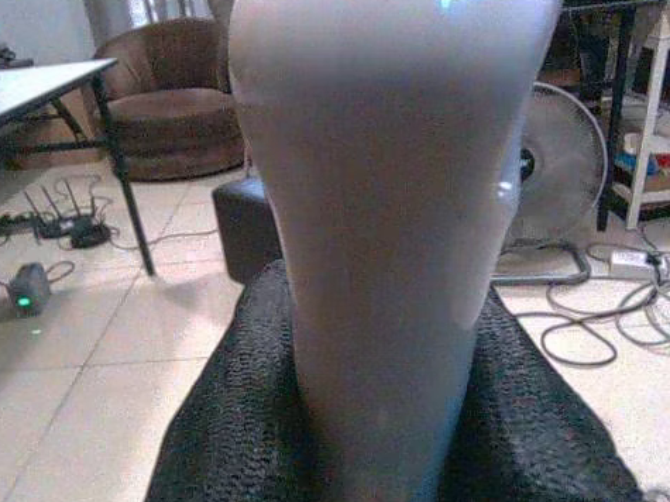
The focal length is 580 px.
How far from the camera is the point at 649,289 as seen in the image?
1400mm

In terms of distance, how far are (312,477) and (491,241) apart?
0.034m

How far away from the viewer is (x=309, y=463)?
0.065 meters

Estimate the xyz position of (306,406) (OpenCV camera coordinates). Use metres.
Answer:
(-0.003, 0.017, 0.064)

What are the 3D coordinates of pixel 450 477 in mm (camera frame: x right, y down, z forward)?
(13, 27, 68)

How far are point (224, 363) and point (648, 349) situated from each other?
135.0cm

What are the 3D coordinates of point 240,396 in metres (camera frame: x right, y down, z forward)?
(-0.010, 0.015, 0.061)

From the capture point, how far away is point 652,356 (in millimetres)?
1207

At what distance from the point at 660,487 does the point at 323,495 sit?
1.089 meters

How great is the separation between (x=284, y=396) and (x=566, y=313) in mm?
1405

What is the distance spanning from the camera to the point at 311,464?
6.6cm

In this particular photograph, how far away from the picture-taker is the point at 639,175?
5.174ft

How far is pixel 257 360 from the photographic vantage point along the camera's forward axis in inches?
2.54

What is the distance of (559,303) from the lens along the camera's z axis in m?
1.388

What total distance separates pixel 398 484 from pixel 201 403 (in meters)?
0.024

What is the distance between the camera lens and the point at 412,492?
0.066 metres

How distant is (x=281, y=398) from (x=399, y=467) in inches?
0.59

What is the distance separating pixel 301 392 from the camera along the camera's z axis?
6.4cm
